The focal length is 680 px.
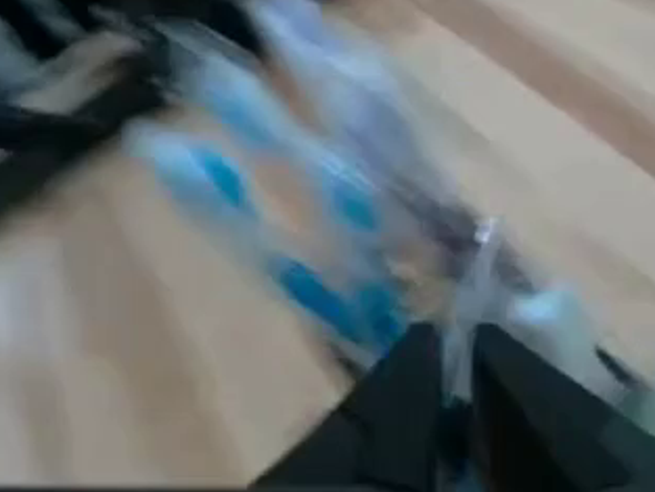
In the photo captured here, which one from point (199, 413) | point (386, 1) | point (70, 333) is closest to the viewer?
point (199, 413)

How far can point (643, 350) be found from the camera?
11.57 inches

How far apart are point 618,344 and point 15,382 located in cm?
37.3

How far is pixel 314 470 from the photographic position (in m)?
0.062

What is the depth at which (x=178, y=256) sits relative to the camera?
1.523 feet

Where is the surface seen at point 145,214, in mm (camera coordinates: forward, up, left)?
(507, 23, 131)

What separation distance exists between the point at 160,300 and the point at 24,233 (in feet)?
0.585

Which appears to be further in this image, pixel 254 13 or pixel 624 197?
pixel 254 13

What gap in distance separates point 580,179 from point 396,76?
0.170 meters

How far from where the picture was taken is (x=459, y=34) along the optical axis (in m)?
0.477

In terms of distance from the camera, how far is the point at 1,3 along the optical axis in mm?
907

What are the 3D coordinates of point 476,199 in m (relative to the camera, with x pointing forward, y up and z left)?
(0.385, 0.027, -0.086)

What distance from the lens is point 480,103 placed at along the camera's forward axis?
0.427 m

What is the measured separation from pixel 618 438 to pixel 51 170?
575 mm

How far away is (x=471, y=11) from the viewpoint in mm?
487

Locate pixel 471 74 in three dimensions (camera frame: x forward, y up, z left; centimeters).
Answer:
(44.8, 11.5, -9.8)

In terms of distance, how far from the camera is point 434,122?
0.435 meters

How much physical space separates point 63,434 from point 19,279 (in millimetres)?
157

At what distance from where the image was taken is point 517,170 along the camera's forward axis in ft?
1.260

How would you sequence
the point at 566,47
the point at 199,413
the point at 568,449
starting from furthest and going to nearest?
the point at 566,47, the point at 199,413, the point at 568,449

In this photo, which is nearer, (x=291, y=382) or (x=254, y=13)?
(x=291, y=382)
